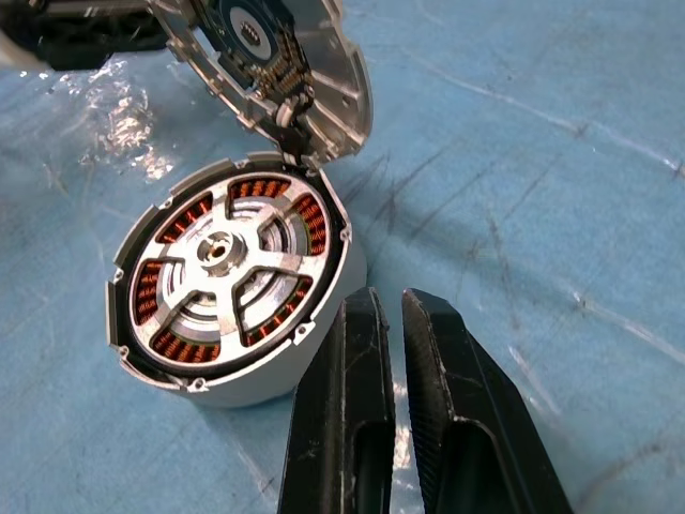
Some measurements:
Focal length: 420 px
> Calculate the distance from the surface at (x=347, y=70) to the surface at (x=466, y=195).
80 mm
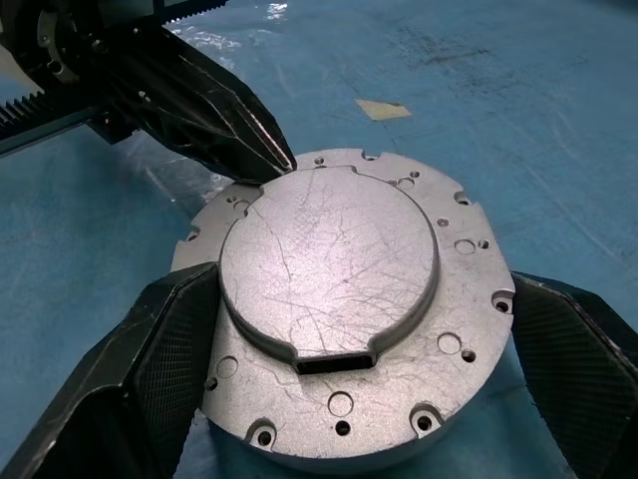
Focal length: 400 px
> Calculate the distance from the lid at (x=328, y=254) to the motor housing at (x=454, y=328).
32 mm
